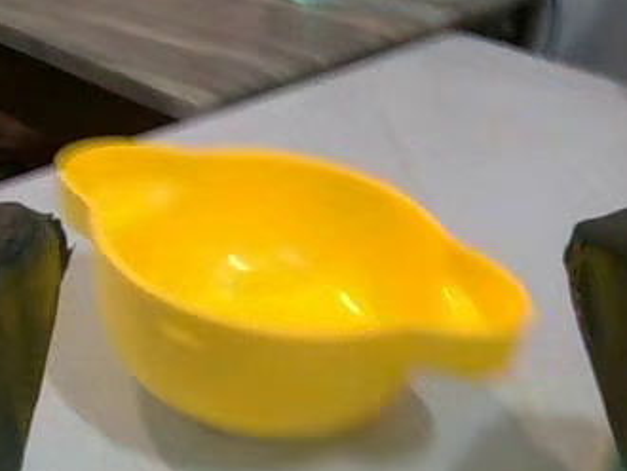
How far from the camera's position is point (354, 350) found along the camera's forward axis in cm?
19.2

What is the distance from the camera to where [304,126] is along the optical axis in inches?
17.97

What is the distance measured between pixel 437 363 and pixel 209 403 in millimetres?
60

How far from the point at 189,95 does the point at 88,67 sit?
0.266ft

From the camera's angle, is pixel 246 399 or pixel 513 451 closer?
pixel 246 399

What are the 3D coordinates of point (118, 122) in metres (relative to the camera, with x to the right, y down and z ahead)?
(-0.129, -0.075, 0.502)

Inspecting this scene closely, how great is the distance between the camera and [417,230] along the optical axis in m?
0.251

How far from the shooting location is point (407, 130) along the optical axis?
0.477m

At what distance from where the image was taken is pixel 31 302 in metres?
0.085

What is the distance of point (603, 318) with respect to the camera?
0.096 m

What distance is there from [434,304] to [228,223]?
0.260ft

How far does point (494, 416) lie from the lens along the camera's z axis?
261mm

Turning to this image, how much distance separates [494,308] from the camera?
0.221 metres

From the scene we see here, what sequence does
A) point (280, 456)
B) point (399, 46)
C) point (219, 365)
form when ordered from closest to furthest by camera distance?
point (219, 365) < point (280, 456) < point (399, 46)

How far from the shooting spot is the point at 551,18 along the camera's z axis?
0.978 metres

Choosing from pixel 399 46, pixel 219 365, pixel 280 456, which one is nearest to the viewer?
pixel 219 365

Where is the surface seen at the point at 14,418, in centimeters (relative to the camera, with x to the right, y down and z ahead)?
(-3.2, 2.0, 8.1)

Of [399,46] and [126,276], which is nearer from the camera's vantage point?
[126,276]

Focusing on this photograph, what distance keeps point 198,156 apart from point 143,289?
8.7cm

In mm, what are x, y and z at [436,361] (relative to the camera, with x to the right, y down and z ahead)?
(31, 32, 202)

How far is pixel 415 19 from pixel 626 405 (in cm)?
65.0

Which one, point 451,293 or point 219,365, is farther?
point 451,293
